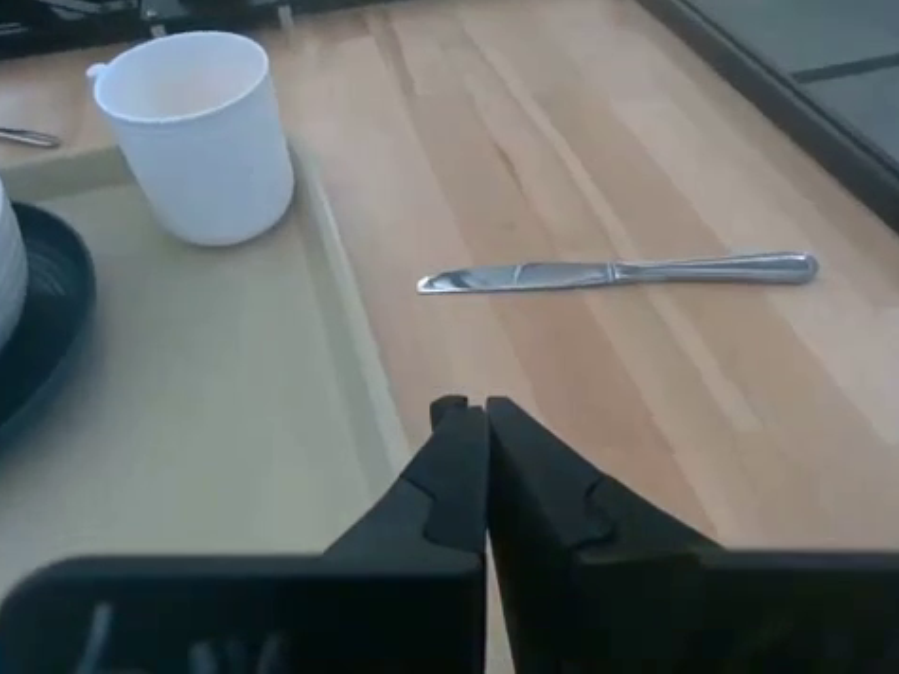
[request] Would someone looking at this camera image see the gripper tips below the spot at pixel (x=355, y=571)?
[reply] no
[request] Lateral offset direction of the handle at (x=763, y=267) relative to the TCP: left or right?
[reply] right
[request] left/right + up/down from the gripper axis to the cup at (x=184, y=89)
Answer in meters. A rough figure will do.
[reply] 0.14 meters to the left, then 0.06 meters up
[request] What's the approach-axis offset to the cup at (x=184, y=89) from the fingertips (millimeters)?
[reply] ~267 millimeters
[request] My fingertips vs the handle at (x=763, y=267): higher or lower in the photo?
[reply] lower
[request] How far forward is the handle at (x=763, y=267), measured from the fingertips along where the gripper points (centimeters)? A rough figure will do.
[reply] ~23 centimeters
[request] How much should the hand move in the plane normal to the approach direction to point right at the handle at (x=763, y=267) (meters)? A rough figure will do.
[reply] 0.18 meters to the right, then 0.03 meters down
